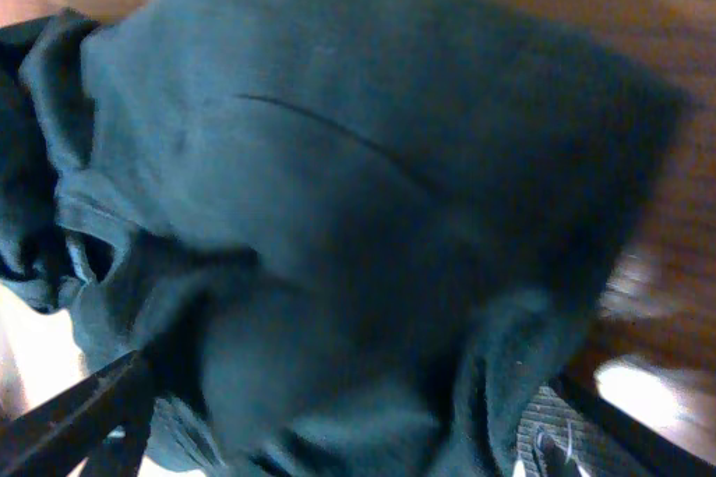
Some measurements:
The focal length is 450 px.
the garment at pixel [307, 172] relative to gripper (cm; positive means right and down and forward) = (-1, -4, +1)
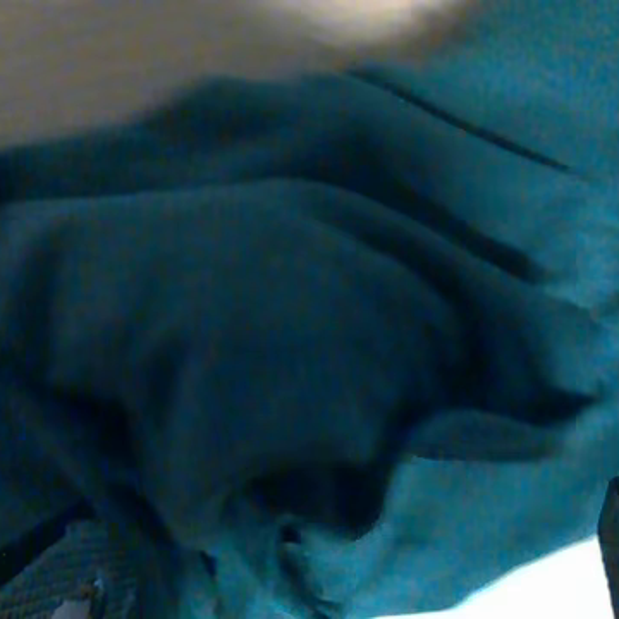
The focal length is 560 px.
the garment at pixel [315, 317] relative to gripper (cm; count right and down and forward as positive) = (-1, -1, +5)
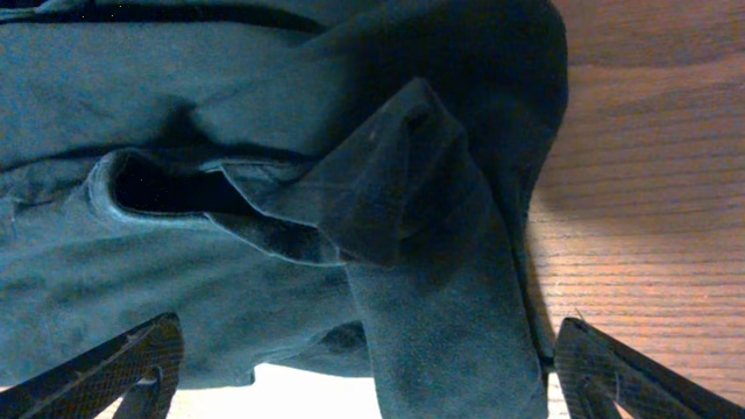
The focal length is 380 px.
the garment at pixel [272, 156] relative to gripper (cm; positive means right and down and forward) = (-4, -3, +7)
